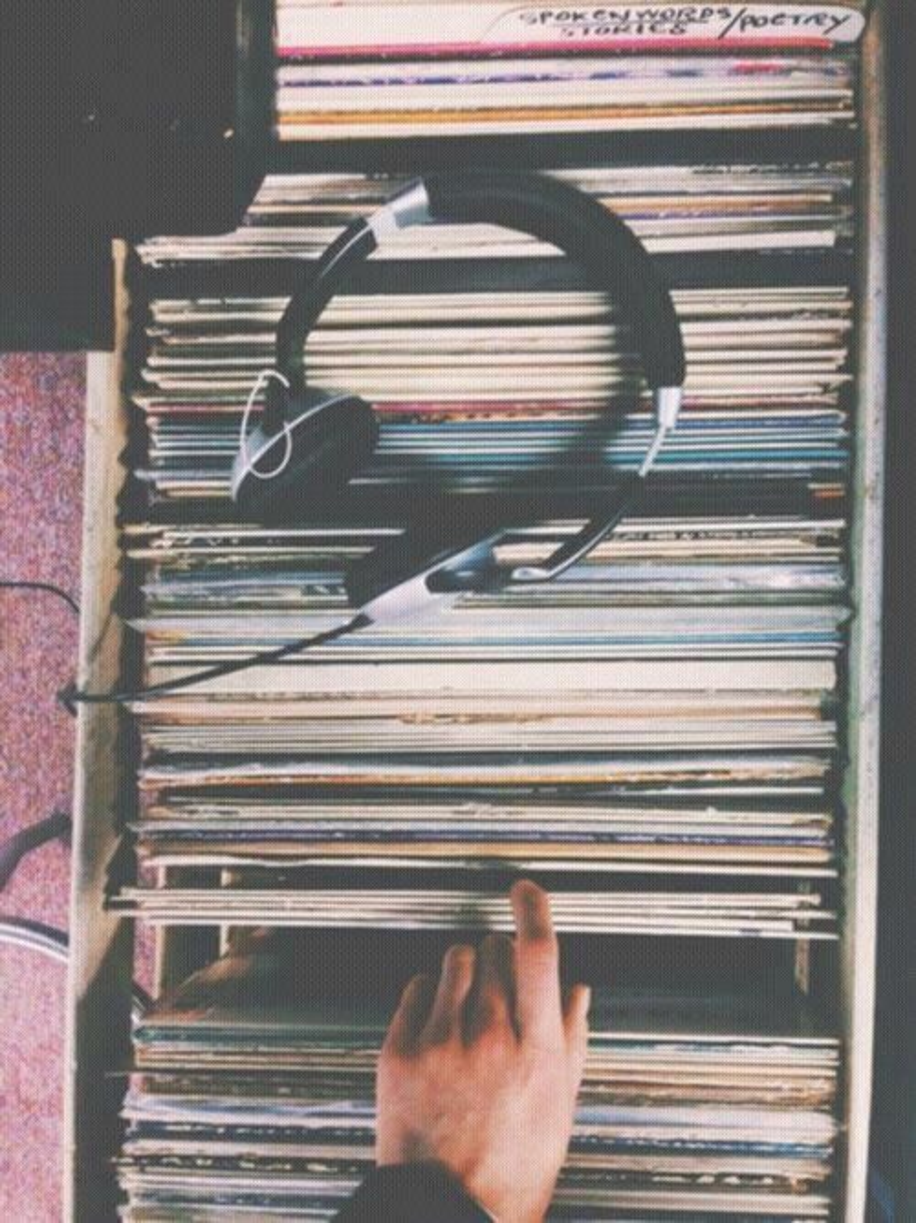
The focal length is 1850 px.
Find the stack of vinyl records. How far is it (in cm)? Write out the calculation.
Location: (314, 1106)
Edges: (132, 1095), (830, 1112)
Size in pixels = sqrt((830 - 132)^2 + (1112 - 1095)^2) = 698 px
Real size: about 31.5 cm
Depth = focal length * real size / size in pixels = 1850 * 31.5 / 698 = 83.5 cm
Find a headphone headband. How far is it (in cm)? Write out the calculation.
Location: (521, 215)
Edges: (316, 266), (656, 270)
Size in pixels = sqrt((656 - 316)^2 + (270 - 266)^2) = 340 px
Real size: about 14.2 cm
Depth = focal length * real size / size in pixels = 1850 * 14.2 / 340 = 77.3 cm
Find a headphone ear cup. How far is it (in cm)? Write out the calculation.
Location: (305, 458)
Edges: (240, 513), (367, 403)
Size in pixels = sqrt((367 - 240)^2 + (513 - 403)^2) = 168 px
Real size: about 7.1 cm
Depth = focal length * real size / size in pixels = 1850 * 7.1 / 168 = 78.2 cm
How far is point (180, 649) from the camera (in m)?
0.830
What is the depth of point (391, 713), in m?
0.832
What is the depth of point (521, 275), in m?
0.809
